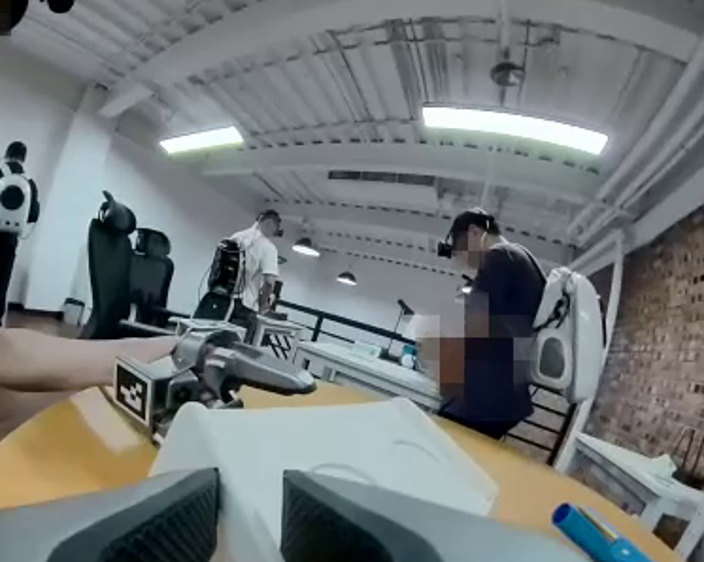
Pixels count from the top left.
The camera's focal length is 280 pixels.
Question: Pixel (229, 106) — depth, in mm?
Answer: Pixel (229, 106) sits about 2886 mm away.

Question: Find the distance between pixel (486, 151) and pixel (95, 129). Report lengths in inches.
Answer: Approximately 174.0 in.

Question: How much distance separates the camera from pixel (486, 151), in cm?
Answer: The depth is 285.2 cm.

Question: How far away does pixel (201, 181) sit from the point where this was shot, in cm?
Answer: Somewhere near 422.8 cm.

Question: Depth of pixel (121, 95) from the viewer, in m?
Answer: Roughly 2.184 m.

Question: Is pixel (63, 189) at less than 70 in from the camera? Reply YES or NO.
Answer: NO

